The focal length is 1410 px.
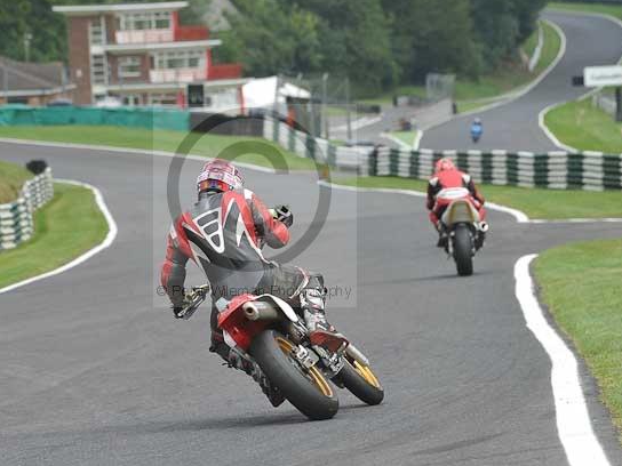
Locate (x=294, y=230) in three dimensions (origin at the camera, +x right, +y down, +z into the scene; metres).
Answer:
(-0.33, -0.06, 27.94)

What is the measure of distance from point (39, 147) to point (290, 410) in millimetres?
52051

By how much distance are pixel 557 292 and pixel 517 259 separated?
4.61 meters

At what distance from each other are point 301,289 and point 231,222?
622mm

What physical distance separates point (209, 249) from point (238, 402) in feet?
4.03

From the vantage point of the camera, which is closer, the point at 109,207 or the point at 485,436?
the point at 485,436

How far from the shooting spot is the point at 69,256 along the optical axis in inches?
979

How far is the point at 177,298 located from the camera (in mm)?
9396

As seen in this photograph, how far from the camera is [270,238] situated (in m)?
9.19

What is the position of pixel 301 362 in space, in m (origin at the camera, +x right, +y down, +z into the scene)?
(-0.06, 0.79, 8.57)

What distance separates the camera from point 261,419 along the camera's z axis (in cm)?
882

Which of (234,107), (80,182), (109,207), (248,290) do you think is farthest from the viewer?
(234,107)

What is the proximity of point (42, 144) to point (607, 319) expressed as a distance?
51.0 meters

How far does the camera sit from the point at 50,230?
31.4 m

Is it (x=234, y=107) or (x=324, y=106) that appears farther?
(x=234, y=107)

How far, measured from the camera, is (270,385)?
8587 millimetres

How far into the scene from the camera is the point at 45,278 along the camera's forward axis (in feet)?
69.2

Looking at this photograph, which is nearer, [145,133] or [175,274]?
[175,274]

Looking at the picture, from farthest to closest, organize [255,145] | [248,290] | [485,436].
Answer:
1. [255,145]
2. [248,290]
3. [485,436]

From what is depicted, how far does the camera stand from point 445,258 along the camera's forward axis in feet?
66.6

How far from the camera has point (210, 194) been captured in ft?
30.1

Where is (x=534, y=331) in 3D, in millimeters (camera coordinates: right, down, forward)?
(1919, 849, 12230)

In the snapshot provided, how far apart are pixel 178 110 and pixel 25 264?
153 feet
